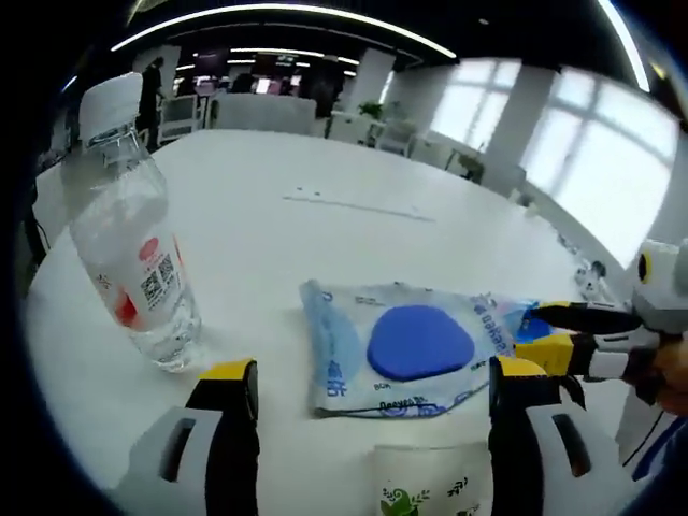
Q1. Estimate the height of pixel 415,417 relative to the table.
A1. 0 mm.

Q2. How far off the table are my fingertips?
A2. 50 mm.

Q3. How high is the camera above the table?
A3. 164 mm.

